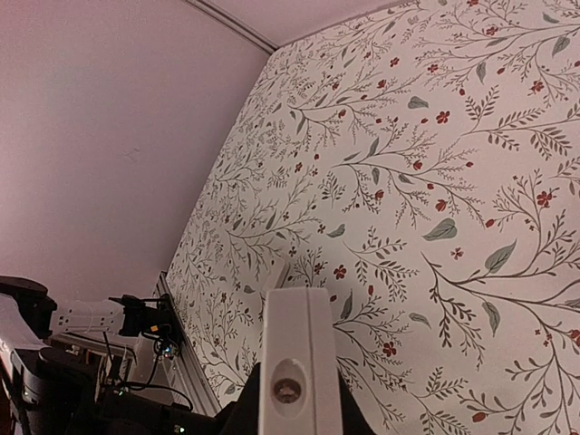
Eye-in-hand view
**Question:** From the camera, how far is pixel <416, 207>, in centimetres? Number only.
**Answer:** 28.1

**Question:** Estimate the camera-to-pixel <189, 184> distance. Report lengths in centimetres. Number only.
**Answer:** 82.7

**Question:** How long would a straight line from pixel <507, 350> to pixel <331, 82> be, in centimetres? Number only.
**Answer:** 45.6

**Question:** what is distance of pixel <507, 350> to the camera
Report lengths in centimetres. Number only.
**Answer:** 17.1

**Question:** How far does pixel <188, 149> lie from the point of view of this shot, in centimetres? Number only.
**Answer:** 80.1

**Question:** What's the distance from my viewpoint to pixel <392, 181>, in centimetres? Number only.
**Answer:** 31.6

